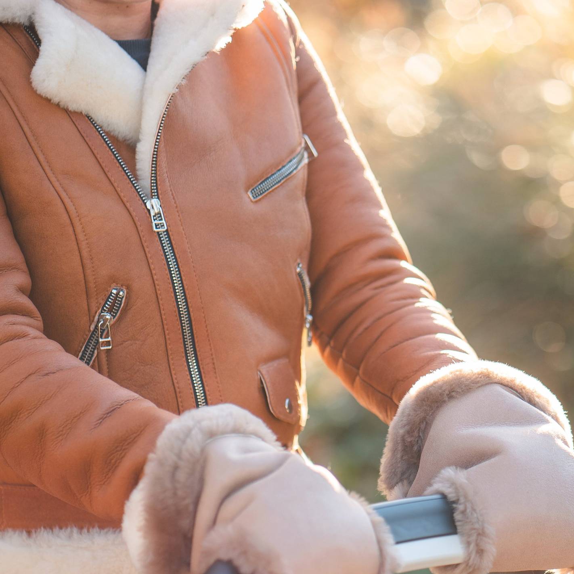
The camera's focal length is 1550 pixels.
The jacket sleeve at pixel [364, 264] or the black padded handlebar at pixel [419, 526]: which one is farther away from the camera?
The jacket sleeve is farther.
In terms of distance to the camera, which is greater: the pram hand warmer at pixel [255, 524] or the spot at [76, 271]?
My answer is the spot at [76, 271].
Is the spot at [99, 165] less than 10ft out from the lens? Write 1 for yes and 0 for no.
1
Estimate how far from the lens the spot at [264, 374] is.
The spot at [264, 374] sits about 5.7ft away.
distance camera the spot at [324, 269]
Roughly 6.0ft from the viewpoint.
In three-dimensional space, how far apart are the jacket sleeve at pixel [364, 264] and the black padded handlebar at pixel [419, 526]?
About 1.7ft.
